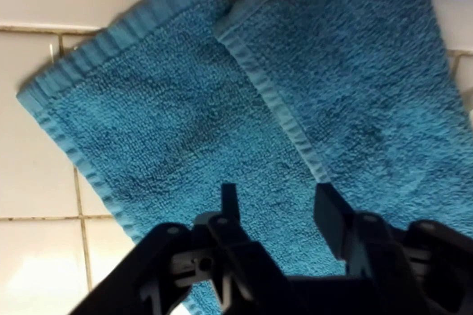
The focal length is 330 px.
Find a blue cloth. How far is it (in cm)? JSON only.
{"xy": [151, 109], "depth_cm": 18.0}
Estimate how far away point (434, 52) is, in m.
0.187
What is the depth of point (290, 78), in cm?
18.3
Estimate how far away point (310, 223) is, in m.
0.220
